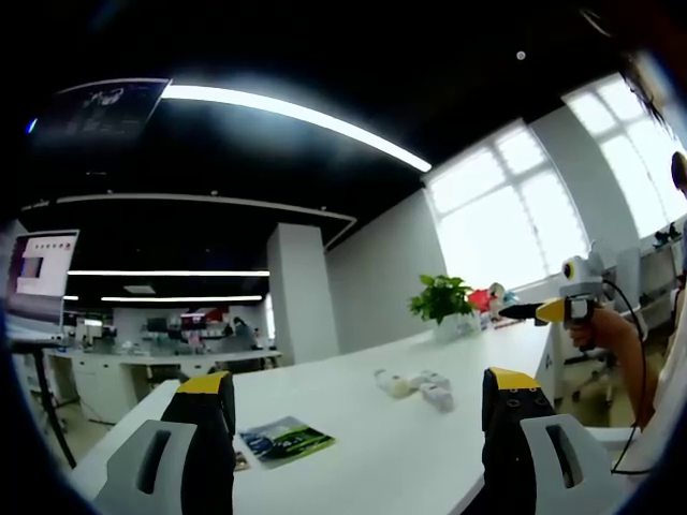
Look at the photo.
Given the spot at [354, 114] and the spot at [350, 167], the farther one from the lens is the spot at [350, 167].
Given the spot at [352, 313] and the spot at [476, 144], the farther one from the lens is the spot at [352, 313].
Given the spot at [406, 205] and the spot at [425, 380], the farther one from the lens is the spot at [406, 205].
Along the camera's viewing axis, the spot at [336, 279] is 14.0 ft out.
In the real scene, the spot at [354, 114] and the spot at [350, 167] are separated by 3.0 ft, point to point.
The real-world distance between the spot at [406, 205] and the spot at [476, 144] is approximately 4.3 ft.
